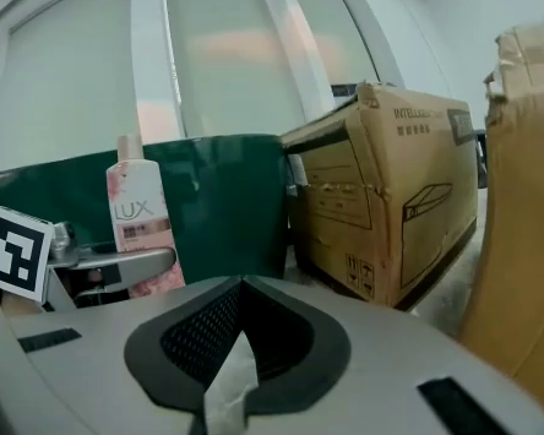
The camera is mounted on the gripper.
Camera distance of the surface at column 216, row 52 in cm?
Around 80.3cm

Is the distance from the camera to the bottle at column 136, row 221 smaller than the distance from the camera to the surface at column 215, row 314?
No

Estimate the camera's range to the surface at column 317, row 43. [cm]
Around 97.5cm

